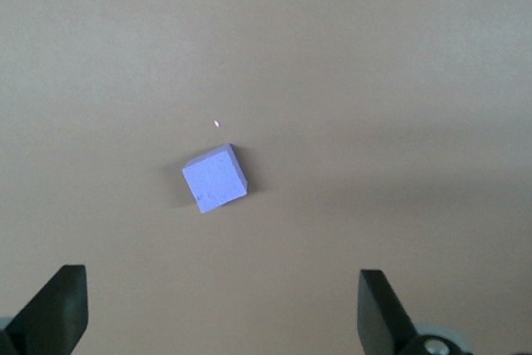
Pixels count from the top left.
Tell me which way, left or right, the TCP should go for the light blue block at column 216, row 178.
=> Left.
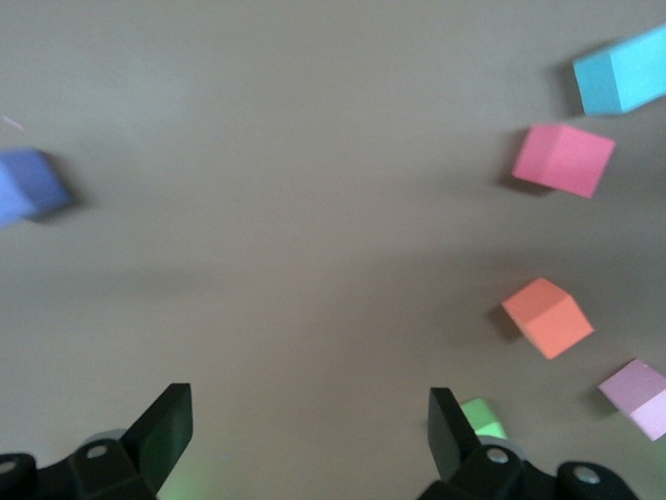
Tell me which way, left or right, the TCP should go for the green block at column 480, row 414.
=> Right.
